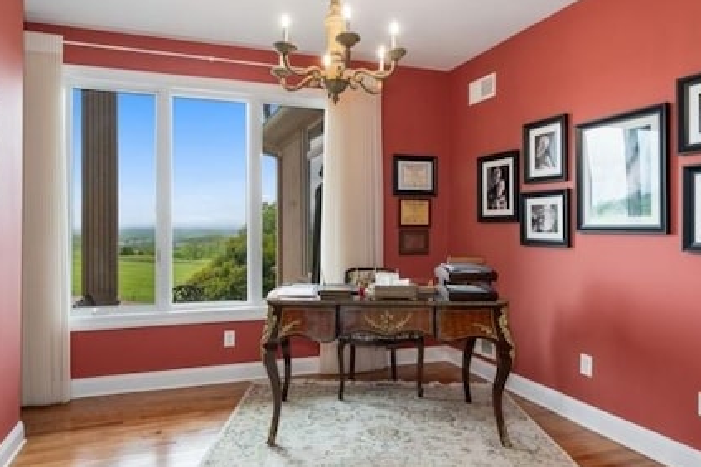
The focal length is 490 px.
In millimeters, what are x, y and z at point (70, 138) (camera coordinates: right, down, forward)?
(-1999, -682, 3403)

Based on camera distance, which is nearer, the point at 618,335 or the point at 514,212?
the point at 618,335

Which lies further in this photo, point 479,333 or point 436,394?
point 436,394

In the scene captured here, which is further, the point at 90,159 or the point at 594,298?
the point at 90,159

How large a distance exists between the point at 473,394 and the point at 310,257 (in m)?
1.72

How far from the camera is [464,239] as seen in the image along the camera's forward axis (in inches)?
167

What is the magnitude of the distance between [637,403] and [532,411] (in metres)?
0.69

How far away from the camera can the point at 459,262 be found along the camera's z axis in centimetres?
323

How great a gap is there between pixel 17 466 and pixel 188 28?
2.88m

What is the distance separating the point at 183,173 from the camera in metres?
3.81

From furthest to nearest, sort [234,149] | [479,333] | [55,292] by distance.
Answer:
[234,149] → [55,292] → [479,333]

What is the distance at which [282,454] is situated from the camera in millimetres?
2550

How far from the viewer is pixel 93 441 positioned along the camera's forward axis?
2.72 meters

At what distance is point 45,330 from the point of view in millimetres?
3200

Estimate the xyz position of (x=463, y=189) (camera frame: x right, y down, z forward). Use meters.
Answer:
(0.97, -0.38, 4.25)

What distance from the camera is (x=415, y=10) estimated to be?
10.5 feet

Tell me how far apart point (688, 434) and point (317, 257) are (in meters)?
2.71

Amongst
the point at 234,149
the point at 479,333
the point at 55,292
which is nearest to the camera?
the point at 479,333

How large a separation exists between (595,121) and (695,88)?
59cm

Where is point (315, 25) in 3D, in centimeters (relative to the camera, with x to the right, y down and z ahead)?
(-25, -149, 344)

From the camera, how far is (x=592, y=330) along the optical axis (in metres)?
3.02

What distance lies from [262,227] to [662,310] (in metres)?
2.76

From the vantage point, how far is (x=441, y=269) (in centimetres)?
302
